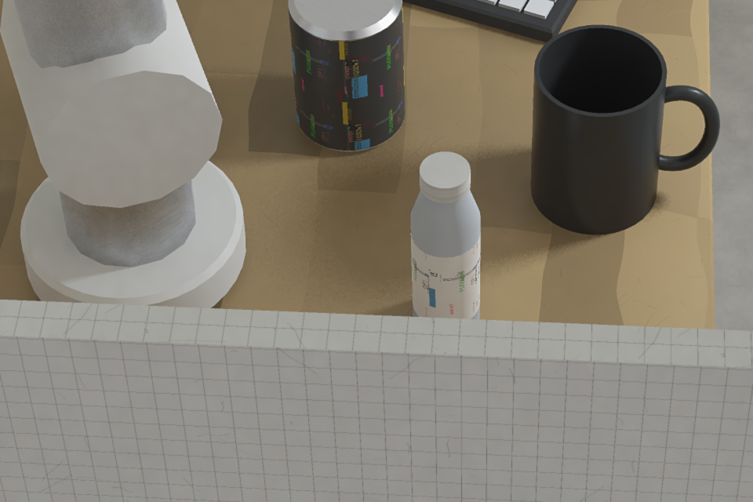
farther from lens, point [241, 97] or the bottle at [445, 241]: Point [241, 97]
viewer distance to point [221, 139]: 163cm
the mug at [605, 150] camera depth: 150cm
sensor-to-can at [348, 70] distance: 156cm
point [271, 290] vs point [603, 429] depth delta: 50cm
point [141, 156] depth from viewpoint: 141cm
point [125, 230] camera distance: 148cm
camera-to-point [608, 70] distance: 156cm
